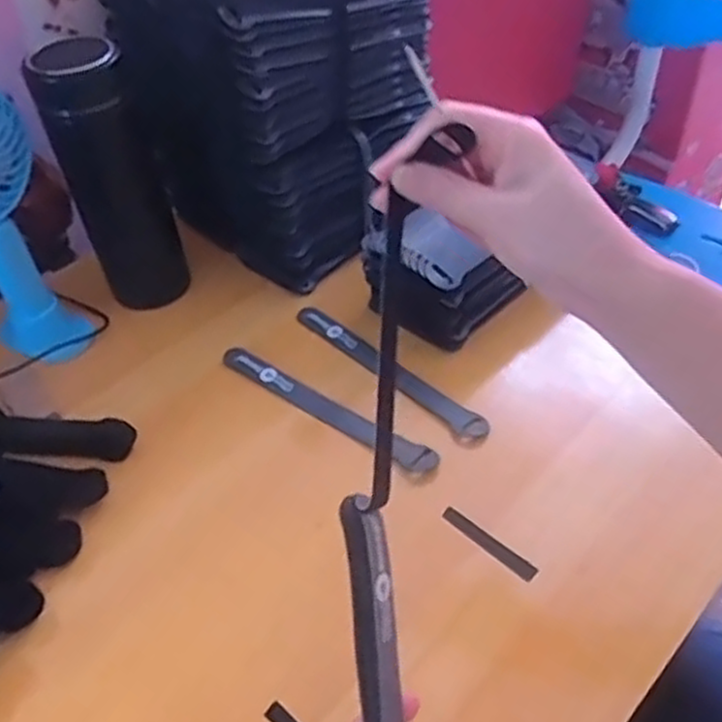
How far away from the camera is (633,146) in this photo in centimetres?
120.0

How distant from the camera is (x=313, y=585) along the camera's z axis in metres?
0.494

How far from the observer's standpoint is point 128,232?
2.109 feet

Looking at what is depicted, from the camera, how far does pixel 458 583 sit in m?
0.584

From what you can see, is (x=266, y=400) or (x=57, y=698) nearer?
(x=57, y=698)

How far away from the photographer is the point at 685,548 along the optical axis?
1.686 ft

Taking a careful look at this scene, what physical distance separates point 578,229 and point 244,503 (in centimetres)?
30.9

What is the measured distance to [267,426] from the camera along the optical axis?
22.39 inches

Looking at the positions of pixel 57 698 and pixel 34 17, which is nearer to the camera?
pixel 57 698

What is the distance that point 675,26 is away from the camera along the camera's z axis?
1.079 metres

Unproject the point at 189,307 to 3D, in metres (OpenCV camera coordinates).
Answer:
(-0.148, -0.046, 0.676)

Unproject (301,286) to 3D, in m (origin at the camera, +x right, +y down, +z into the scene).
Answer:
(-0.051, -0.065, 0.674)

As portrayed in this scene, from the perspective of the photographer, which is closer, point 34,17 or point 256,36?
point 256,36

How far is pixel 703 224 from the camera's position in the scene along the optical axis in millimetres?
856

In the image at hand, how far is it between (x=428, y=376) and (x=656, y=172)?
32.72 inches

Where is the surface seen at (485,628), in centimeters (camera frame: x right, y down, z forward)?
(9.5, 20.4, 57.8)

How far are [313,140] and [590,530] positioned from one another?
37.5 cm

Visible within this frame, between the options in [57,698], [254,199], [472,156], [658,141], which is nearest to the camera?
[472,156]

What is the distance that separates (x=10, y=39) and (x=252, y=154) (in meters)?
0.234

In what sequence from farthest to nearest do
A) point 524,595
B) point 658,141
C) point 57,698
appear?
point 658,141 → point 524,595 → point 57,698

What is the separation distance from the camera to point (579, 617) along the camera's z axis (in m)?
0.553

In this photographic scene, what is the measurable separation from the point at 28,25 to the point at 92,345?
27.0cm

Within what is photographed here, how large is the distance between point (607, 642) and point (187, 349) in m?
0.396
